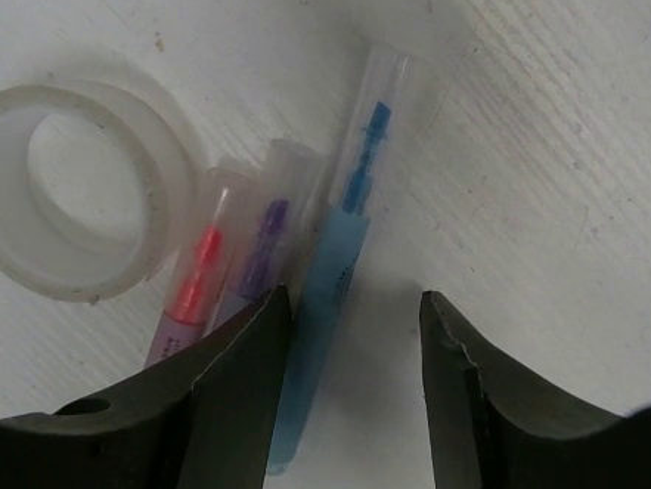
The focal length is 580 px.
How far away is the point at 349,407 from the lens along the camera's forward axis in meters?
0.165

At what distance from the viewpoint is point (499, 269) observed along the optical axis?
14.6cm

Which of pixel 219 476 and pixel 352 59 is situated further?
pixel 352 59

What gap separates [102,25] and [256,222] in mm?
58

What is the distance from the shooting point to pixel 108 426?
0.065 m

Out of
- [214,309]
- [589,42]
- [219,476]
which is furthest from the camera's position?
[214,309]

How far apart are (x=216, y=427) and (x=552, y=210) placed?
9.7cm

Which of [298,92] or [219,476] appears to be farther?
[298,92]

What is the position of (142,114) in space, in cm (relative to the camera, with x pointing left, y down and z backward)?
(4.3, -3.1, -14.0)

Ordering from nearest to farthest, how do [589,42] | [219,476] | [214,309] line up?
1. [219,476]
2. [589,42]
3. [214,309]

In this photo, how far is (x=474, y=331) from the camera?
0.111m

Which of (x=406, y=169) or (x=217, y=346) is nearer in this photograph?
(x=217, y=346)

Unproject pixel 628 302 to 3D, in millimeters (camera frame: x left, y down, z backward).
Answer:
(-79, 15, -144)

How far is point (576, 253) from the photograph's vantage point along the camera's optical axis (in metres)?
0.142

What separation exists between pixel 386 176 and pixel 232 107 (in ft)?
0.134

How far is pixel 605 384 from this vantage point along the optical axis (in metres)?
0.152

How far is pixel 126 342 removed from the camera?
0.547 feet

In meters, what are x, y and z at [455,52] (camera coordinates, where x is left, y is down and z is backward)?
(-0.030, -0.044, -0.131)

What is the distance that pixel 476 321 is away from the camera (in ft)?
0.497

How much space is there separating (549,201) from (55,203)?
127 millimetres

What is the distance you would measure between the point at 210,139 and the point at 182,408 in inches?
3.28

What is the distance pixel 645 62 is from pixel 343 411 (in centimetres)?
11.9

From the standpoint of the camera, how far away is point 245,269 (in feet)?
0.491
